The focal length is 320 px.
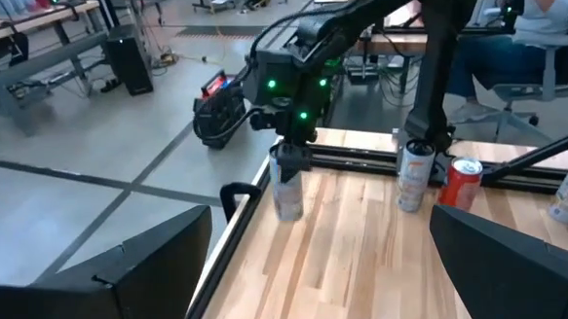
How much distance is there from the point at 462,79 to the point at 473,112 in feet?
1.339

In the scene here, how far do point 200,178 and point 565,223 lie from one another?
6.356 feet

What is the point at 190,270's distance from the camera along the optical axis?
0.090 m

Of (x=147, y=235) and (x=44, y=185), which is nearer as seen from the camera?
(x=147, y=235)

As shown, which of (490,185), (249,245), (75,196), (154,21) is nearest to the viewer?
(249,245)

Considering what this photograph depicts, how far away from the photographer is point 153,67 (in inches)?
152.89

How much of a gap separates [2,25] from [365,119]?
2866 mm

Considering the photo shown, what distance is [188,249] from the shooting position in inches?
3.48

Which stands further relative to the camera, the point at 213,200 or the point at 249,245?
the point at 213,200

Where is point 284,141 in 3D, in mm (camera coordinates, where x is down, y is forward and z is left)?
(-29, 518, -2)

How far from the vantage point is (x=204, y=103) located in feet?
7.173

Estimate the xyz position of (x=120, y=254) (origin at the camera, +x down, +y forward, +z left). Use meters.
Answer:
(0.021, 0.070, 0.036)

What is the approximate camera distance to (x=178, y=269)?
0.083 metres

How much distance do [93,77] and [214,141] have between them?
2229mm

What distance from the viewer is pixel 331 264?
59.0 cm

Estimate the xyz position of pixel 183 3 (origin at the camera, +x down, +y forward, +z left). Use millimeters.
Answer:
(-2993, 6126, 1917)

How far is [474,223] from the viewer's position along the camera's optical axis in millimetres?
85

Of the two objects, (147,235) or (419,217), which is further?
(419,217)

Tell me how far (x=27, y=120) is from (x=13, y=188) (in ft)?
3.058

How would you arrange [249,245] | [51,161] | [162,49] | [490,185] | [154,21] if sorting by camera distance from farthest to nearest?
[154,21] > [162,49] > [51,161] > [490,185] > [249,245]

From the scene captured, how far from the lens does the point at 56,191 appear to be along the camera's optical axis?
220.4 cm

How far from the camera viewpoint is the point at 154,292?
72 millimetres

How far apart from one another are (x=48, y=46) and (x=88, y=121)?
855 mm
